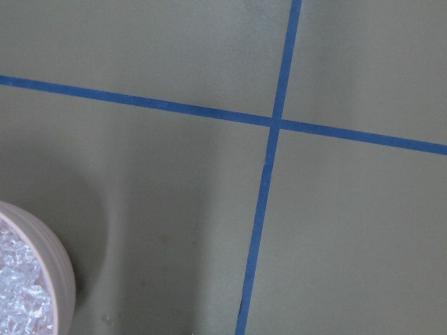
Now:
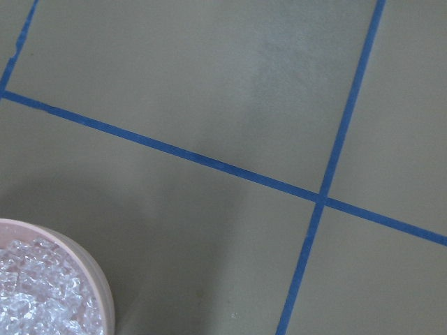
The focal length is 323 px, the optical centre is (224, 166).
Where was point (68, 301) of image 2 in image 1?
[23, 267]
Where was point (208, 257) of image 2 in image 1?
[166, 201]
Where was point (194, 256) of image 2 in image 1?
[152, 203]
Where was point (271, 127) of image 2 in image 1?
[211, 53]
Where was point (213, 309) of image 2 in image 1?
[180, 253]
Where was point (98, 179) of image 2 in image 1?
[37, 140]
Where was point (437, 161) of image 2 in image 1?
[395, 61]
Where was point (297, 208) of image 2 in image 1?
[251, 136]
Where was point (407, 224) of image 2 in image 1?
[369, 134]
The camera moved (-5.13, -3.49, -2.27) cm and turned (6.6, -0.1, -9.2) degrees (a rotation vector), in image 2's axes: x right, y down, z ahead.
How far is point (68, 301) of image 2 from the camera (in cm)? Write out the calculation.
In image 1: (23, 267)
Lens distortion: small
With the camera's turn undone = (23, 267) rotated by (-6.6, 0.1, 9.2) degrees = (-1, 274)
Shift in x = -1 - 68 = -69 px
Pixels from centre = -1 - 224 = -225 px
Depth = (focal length * move right - pixels from centre * move ahead) / shift = (323 * (-5.13) - (-225) * (-2.27)) / (-69) = (-1656.99 - 510.75) / (-69) = -2167.74 / (-69) = 31.4 cm
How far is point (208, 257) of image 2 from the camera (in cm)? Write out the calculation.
In image 1: (166, 201)
Lens distortion: small
With the camera's turn undone = (166, 201) rotated by (-6.6, 0.1, 9.2) degrees = (158, 229)
Shift in x = 158 - 208 = -50 px
Pixels from centre = 158 - 224 = -66 px
Depth = (focal length * move right - pixels from centre * move ahead) / shift = (323 * (-5.13) - (-66) * (-2.27)) / (-50) = (-1656.99 - 149.82) / (-50) = -1806.81 / (-50) = 36.1 cm
